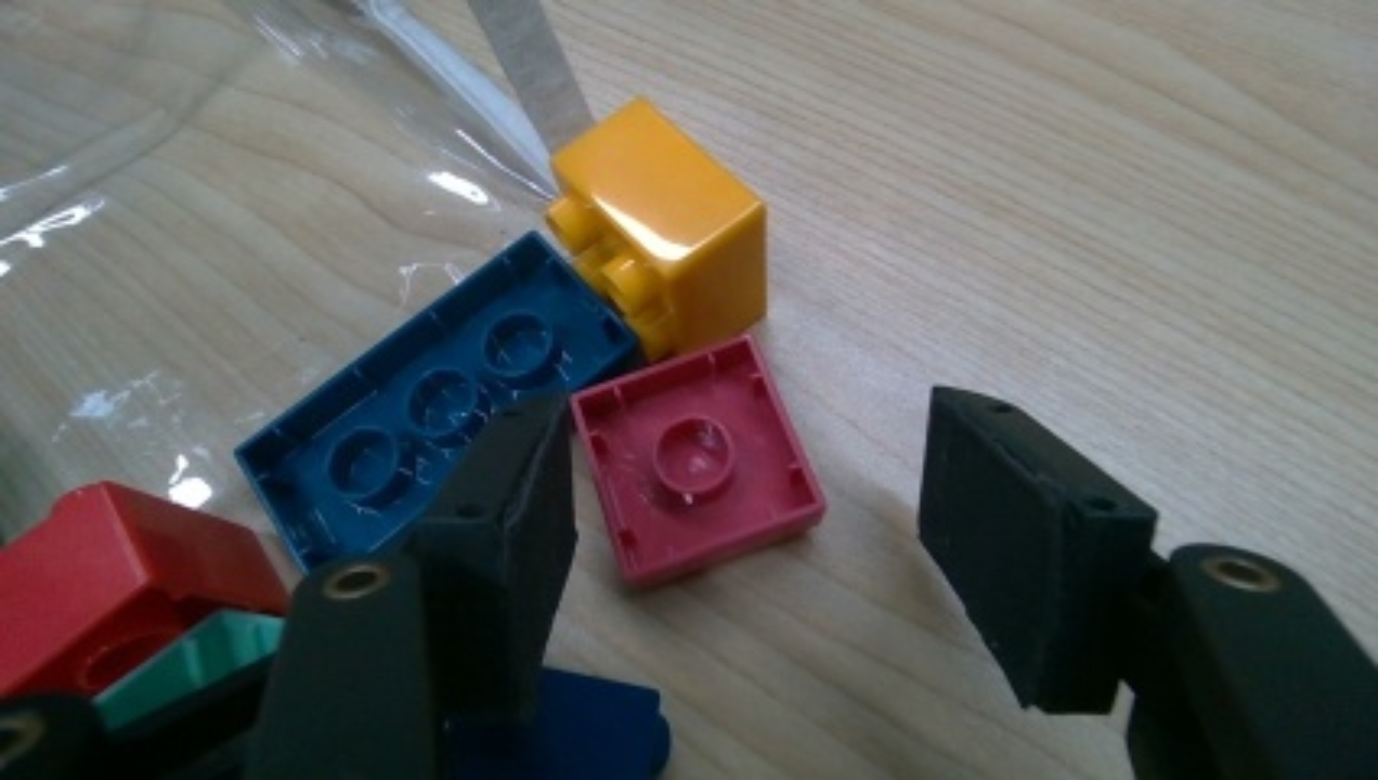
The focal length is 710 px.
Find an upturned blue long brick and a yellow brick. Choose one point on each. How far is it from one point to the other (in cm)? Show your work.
Upturned blue long brick: pixel (433, 411), depth ≈ 12.0 cm
Yellow brick: pixel (674, 219), depth ≈ 10.4 cm
Difference in the image plane ≈ 5.0 cm
Depth difference = 12.0 − 10.4 = 1.6 cm
Straight-line distance = √(difference in the image plane² + depth difference²) = √(5.0² + 1.6²) = 5.2 cm
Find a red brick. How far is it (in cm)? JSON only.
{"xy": [115, 570], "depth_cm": 9.2}
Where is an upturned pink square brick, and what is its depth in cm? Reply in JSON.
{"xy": [700, 456], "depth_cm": 11.3}
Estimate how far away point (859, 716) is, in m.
0.104
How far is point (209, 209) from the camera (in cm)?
15.8
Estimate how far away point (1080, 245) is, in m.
0.131
